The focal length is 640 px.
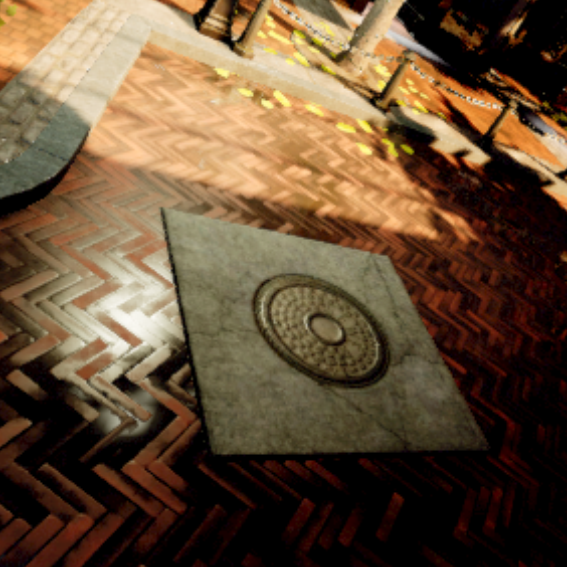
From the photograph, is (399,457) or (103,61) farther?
(103,61)

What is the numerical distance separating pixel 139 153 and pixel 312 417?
258 cm

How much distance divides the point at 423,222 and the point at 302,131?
1656 mm

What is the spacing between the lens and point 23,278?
3.84 meters

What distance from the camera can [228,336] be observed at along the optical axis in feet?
13.6

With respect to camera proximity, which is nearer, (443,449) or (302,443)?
(302,443)

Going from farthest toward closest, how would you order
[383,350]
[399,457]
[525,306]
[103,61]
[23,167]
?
1. [525,306]
2. [103,61]
3. [383,350]
4. [23,167]
5. [399,457]

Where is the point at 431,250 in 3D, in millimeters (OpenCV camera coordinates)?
(1508, -335, 6320)

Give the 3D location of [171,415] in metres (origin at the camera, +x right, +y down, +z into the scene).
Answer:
(-0.54, 0.67, 3.56)

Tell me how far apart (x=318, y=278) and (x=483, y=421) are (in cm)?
165

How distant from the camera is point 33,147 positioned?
14.7 ft

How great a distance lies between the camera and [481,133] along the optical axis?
10.0 meters

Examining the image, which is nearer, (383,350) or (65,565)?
(65,565)

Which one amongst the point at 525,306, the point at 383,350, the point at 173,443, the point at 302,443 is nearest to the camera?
the point at 173,443

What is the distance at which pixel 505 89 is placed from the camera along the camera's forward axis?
45.1ft

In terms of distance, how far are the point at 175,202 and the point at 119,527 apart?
258 cm

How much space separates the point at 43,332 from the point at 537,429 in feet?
11.6

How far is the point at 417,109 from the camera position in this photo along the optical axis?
922cm

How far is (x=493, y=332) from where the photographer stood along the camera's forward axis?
565cm

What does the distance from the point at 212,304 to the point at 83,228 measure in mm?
929

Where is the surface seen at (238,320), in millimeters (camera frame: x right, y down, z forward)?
(-255, 230, 4292)

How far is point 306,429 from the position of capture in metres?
3.85

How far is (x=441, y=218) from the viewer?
7033 millimetres
